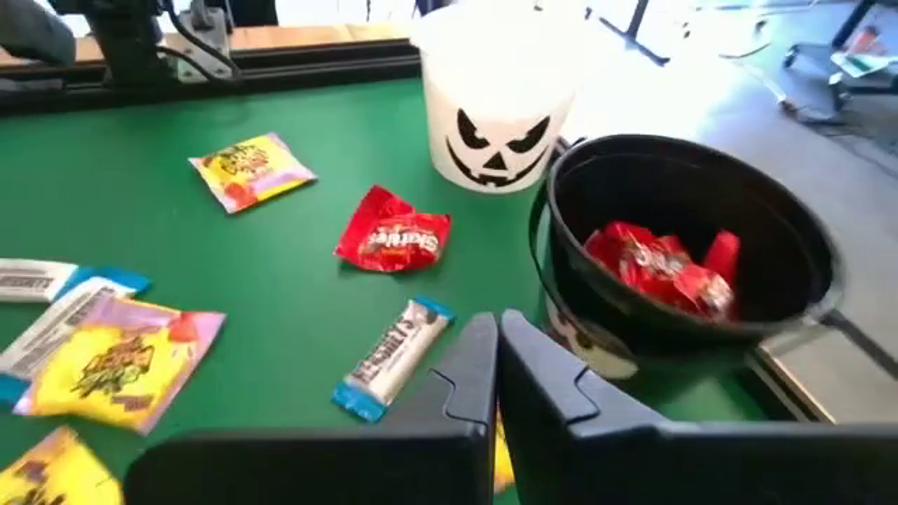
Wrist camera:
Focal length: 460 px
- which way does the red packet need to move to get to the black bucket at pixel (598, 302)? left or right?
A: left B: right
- B
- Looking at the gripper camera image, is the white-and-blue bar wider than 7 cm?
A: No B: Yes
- A
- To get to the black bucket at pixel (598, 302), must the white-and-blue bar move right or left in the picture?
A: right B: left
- A
